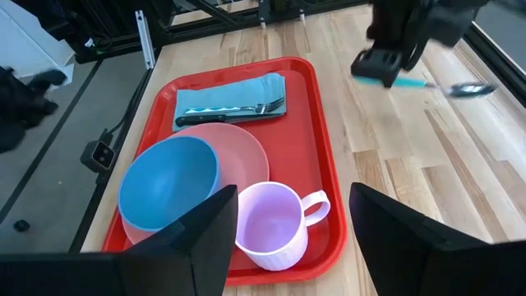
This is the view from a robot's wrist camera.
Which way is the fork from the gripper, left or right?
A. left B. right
A
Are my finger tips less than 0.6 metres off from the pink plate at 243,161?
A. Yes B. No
A
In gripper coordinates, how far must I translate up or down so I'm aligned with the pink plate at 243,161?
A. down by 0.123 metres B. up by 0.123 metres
A
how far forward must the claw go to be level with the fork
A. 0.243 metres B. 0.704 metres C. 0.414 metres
C
